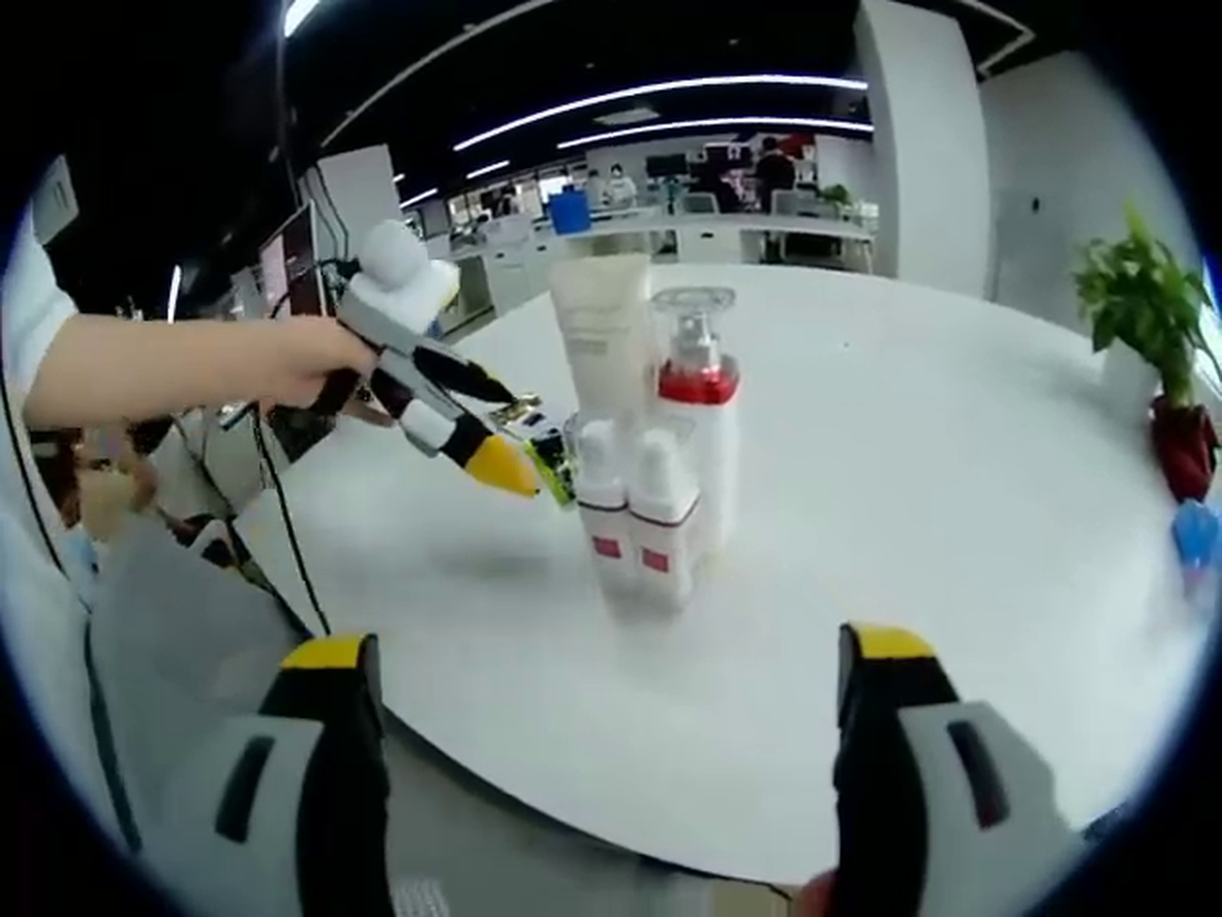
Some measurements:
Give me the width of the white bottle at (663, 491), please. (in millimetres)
About 29 millimeters.

